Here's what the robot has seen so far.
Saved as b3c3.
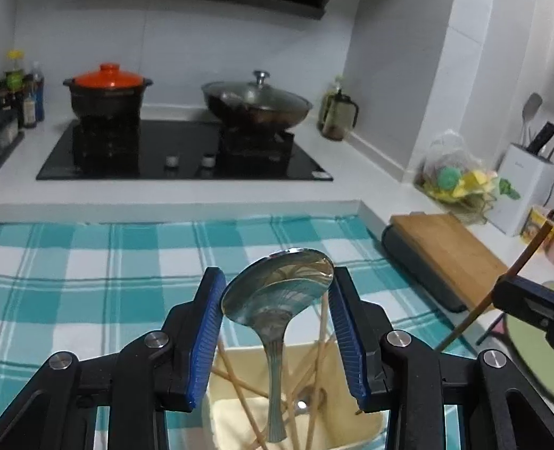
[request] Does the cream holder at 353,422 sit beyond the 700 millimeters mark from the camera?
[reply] No
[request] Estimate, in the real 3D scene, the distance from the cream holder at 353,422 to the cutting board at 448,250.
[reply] 454 millimeters
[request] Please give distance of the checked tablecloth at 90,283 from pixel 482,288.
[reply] 706 millimeters
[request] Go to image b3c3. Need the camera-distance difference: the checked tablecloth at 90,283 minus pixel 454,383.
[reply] 413 millimeters
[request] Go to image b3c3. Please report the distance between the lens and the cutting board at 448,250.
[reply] 634 millimeters
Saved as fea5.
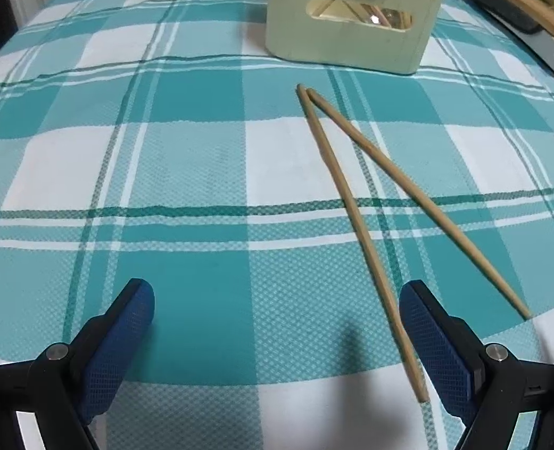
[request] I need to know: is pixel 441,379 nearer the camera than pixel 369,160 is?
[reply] Yes
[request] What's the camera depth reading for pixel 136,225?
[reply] 175 millimeters
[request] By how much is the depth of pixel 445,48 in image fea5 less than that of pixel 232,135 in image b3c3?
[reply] 562 millimeters
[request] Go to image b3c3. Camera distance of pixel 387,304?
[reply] 586 millimeters
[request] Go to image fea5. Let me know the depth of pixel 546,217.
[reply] 202 millimeters
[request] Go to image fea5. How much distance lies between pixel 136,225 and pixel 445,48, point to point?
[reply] 398 millimeters
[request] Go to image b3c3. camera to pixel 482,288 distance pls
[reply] 539 millimeters
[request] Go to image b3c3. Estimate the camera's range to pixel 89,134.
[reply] 726 millimeters
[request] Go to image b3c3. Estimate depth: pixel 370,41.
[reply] 1022 millimeters
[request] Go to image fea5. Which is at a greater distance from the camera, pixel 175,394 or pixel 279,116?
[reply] Pixel 279,116
